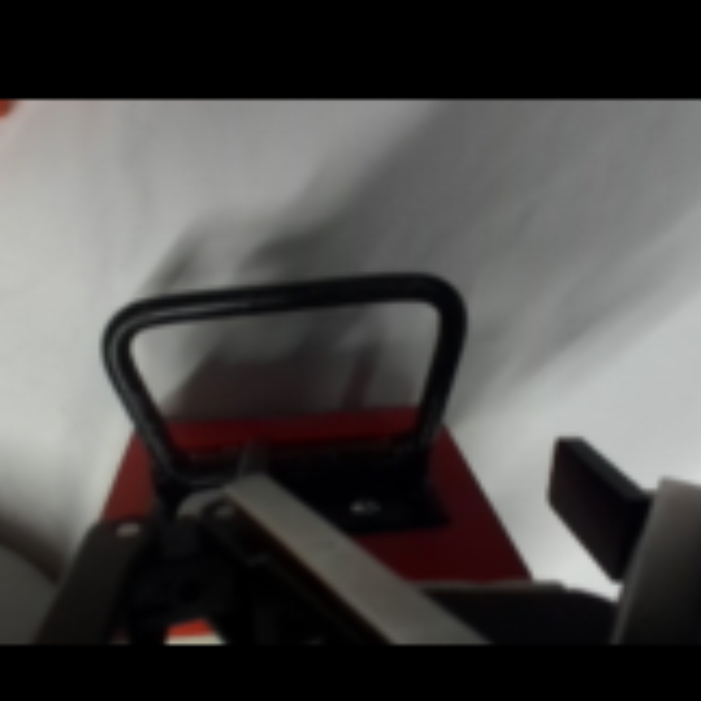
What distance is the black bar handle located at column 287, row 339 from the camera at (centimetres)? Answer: ~19.0 centimetres
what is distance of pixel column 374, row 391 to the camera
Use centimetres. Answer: ~20.5 centimetres
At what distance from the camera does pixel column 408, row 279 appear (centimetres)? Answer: ~13.6 centimetres
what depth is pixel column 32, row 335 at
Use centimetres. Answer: ~17.3 centimetres
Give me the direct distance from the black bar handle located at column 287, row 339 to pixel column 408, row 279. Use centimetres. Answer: ~6.7 centimetres
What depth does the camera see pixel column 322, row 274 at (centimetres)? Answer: ~18.1 centimetres
